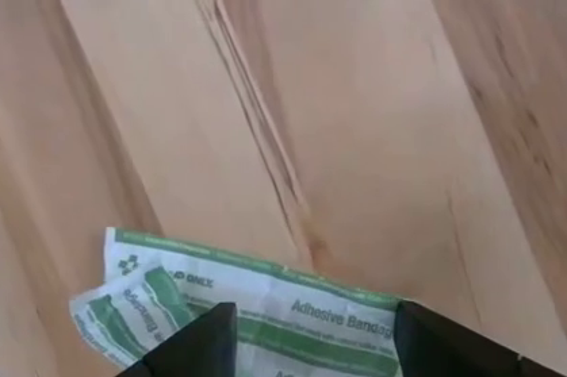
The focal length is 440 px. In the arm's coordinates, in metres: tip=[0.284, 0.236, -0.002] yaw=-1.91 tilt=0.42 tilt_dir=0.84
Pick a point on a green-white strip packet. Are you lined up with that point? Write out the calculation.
Green-white strip packet: at (130, 312)
Spot straight below the gripper: (331, 308)
Gap right in the picture ≈ -0.060 m
Gap up in the picture ≈ -0.007 m
Picture right, in the arm's axes = (cos(yaw), sin(yaw)) = (cos(-1.91), sin(-1.91)) = (-0.333, -0.943)
Picture up, in the arm's axes = (-sin(yaw), cos(yaw)) = (0.943, -0.333)
Move = gap right × picture right + gap up × picture up = -0.060 × (-0.333, -0.943) + (-0.007) × (0.943, -0.333) = (0.013, 0.059) m
New position = tip + move = (0.284, 0.236) + (0.013, 0.059) = (0.297, 0.295) m
Distance to move = √(0.013² + 0.059²) = 0.060 m
Lined up (within 0.02 m)? 0.060 ≥ 0.02, so no
